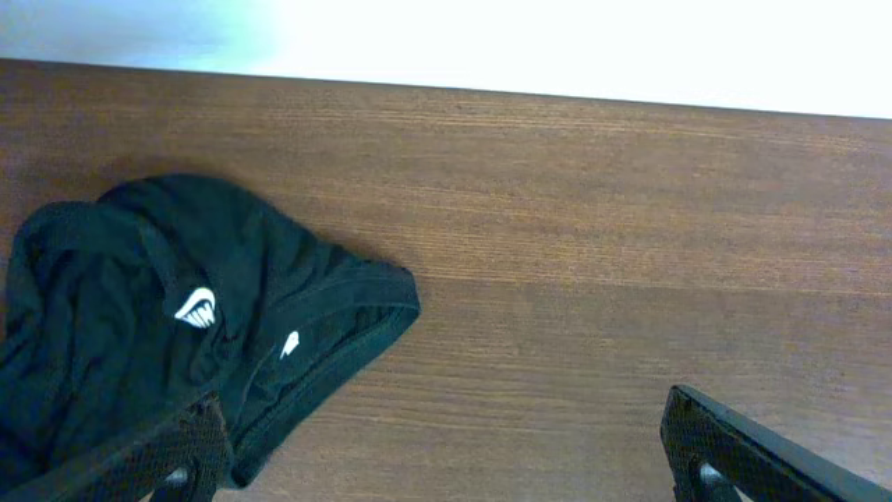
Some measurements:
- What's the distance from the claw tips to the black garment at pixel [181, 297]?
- about 252mm
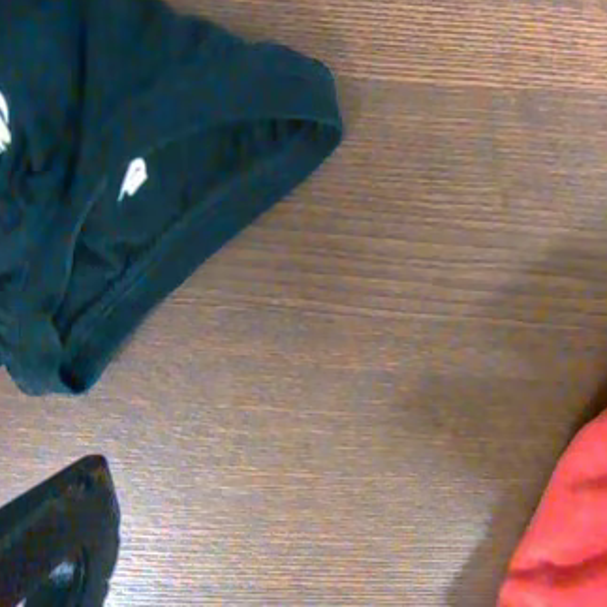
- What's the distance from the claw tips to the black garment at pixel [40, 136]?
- about 211mm
